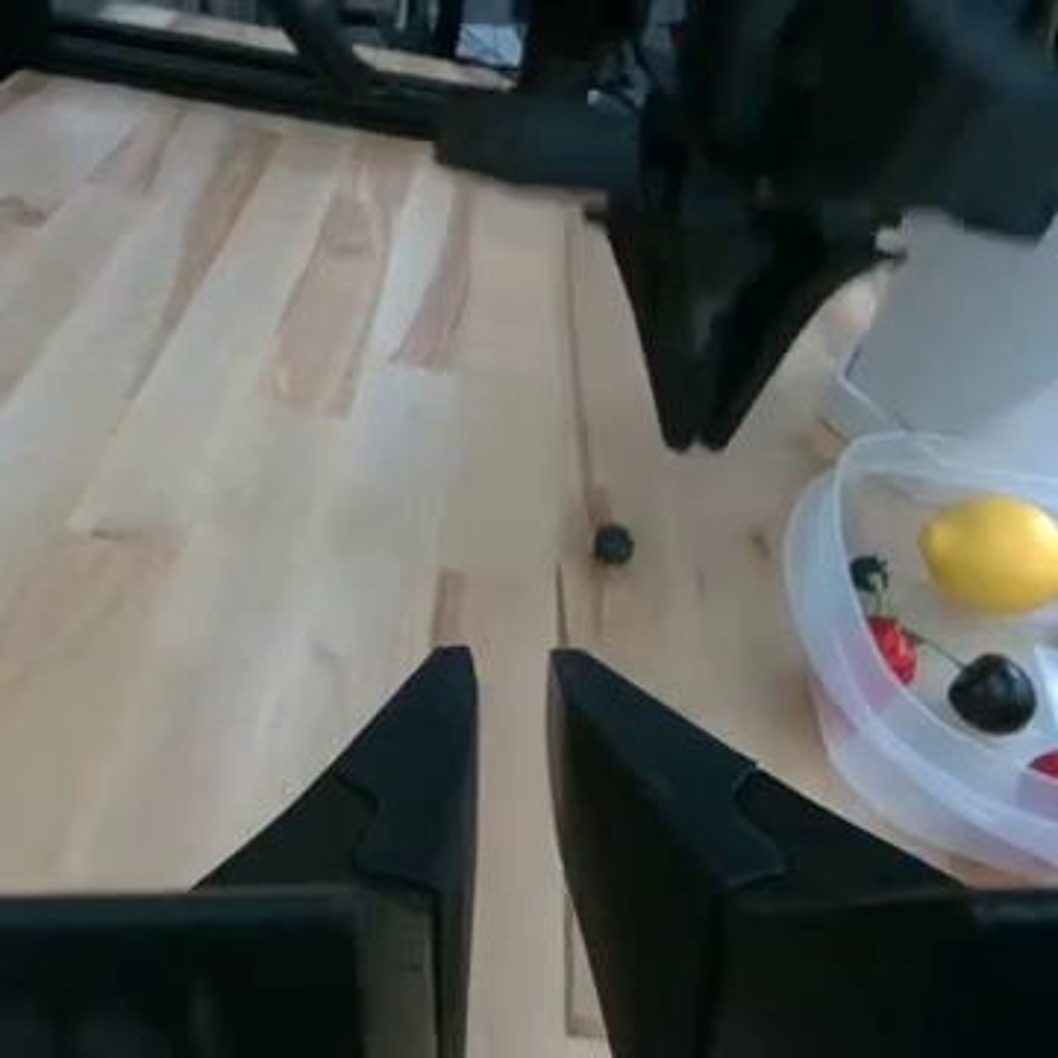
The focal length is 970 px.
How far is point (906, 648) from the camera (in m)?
0.307
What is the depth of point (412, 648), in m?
0.317
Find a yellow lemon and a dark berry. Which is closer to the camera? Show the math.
Yellow lemon: pixel (997, 548), depth ≈ 35.1 cm
Dark berry: pixel (991, 689), depth ≈ 31.2 cm
Compare the depths: 31.2 < 35.1
Closer: dark berry
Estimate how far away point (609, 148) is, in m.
0.250
